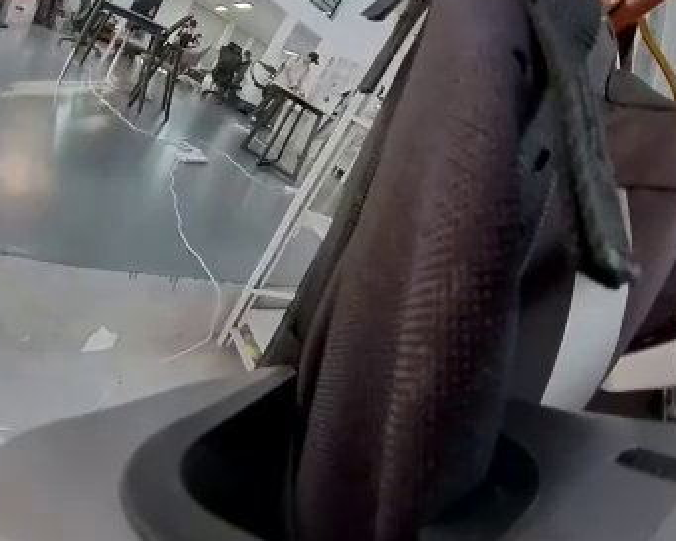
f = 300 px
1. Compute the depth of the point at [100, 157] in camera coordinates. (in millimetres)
About 1196 mm from the camera.
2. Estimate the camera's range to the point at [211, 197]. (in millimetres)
1538 mm.
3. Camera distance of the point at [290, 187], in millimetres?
The depth is 2502 mm.
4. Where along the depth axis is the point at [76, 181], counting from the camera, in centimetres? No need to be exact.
97 cm or so.
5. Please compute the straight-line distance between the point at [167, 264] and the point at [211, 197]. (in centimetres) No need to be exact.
I get 71 cm.
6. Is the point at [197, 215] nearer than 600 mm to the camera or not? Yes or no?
No.
